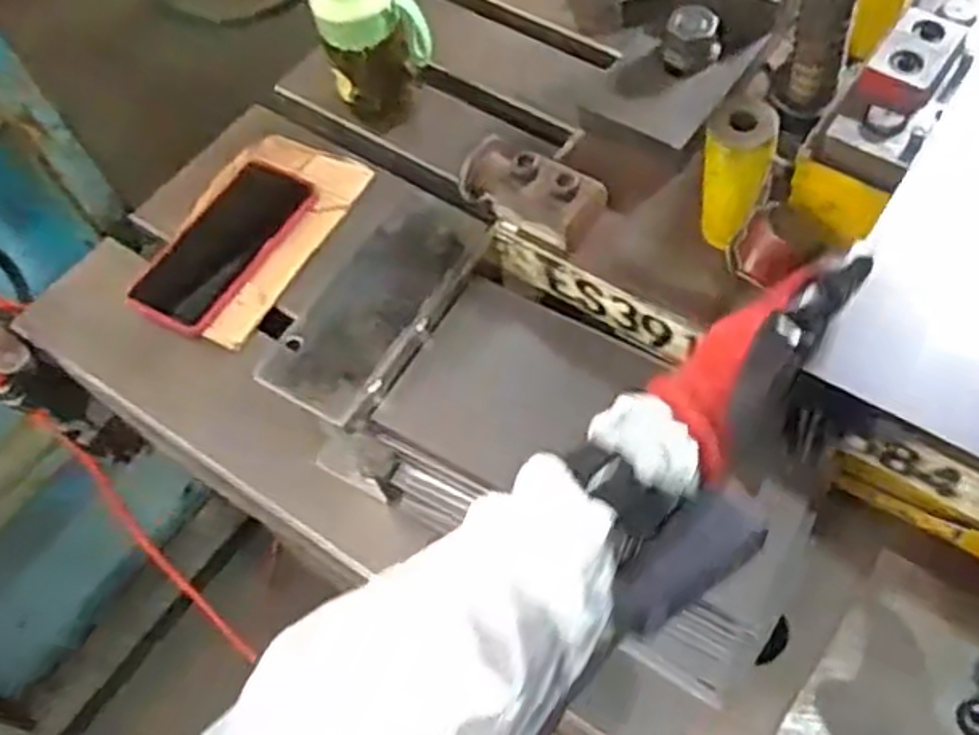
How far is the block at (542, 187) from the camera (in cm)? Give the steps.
Edges: (463, 162), (598, 219)
Actual size parallel to the image plane: about 9.3 cm
Apparent size = sqrt((598 - 463)^2 + (219 - 162)^2) = 147 px
Focal length: about 950 px
Distance = focal length * actual size / apparent size = 950 * 9.3 / 147 = 60.1 cm
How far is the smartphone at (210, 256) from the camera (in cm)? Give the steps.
Edges: (283, 169), (160, 318)
Actual size parallel to the image plane: about 15.6 cm
Apparent size = sqrt((283 - 160)^2 + (318 - 169)^2) = 193 px
Distance = focal length * actual size / apparent size = 950 * 15.6 / 193 = 76.8 cm
